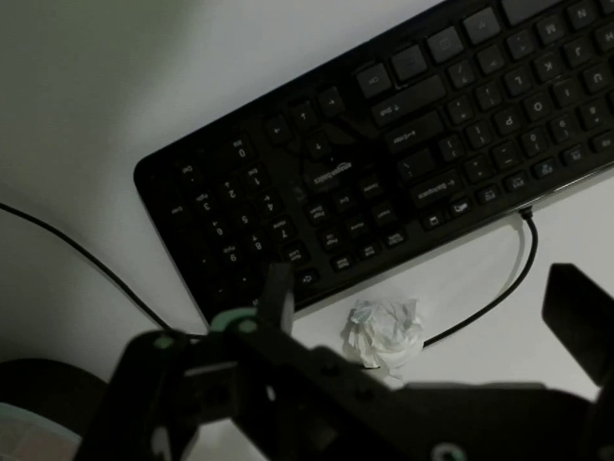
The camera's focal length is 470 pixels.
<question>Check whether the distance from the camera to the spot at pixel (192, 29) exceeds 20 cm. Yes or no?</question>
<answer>yes</answer>
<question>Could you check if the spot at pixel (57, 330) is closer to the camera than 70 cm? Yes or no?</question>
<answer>yes</answer>
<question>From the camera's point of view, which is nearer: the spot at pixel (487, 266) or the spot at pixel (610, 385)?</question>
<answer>the spot at pixel (610, 385)</answer>
